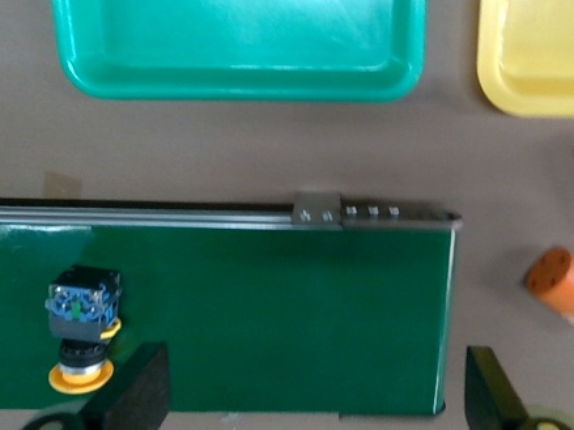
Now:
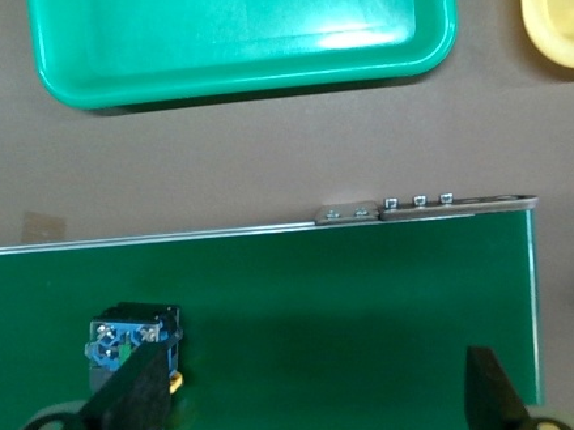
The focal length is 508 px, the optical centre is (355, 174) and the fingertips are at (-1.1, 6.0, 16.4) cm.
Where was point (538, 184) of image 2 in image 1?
[470, 192]
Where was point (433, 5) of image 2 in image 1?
[405, 48]
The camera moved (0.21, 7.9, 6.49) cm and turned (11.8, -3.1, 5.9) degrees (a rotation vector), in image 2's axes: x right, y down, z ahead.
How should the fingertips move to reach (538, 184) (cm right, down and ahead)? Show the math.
Same point in image 1: (470, 192)
Lens distortion: small
Corrected for the turn = (470, 192) rotated by (-11.8, 3.1, -5.9) degrees = (510, 286)
Disparity in y = 286 - 184 = 102 px
Pixels from centre = 286 - 174 = 112 px
Depth = (focal length · move down - pixels from centre · move ahead) / disparity = (508 · 7.9 - 112 · 6.49) / 102 = (4013.2 - 726.88) / 102 = 3286.32 / 102 = 32.2 cm
Right of the camera = (x - centre x) · depth / focal length = (538 - 355) · 32.2 / 508 = 11.6 cm
Down from the camera = (y - centre y) · depth / focal length = (184 - 174) · 32.2 / 508 = 0.6 cm
Offset = (right, down, depth) - fingertips = (11.6, 0.6, 32.2) - (-1.1, 6.0, 16.4) = (12.7, -5.4, 15.8) cm
Between the fingers? no
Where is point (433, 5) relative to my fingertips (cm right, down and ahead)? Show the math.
Same point in image 1: (405, 48)
Lens distortion: small
Corrected for the turn = (405, 48) rotated by (-11.8, 3.1, -5.9) degrees = (423, 149)
Disparity in y = 149 - 5 = 144 px
Pixels from centre = 149 - 174 = -25 px
Depth = (focal length · move down - pixels from centre · move ahead) / disparity = (508 · 7.9 - (-25) · 6.49) / 144 = (4013.2 - (-162.25)) / 144 = 4175.45 / 144 = 29.0 cm
Right of the camera = (x - centre x) · depth / focal length = (433 - 355) · 29.0 / 508 = 4.5 cm
Down from the camera = (y - centre y) · depth / focal length = (5 - 174) · 29.0 / 508 = -9.6 cm
Offset = (right, down, depth) - fingertips = (4.5, -9.6, 29.0) - (-1.1, 6.0, 16.4) = (5.6, -15.6, 12.6) cm
Between the fingers? no
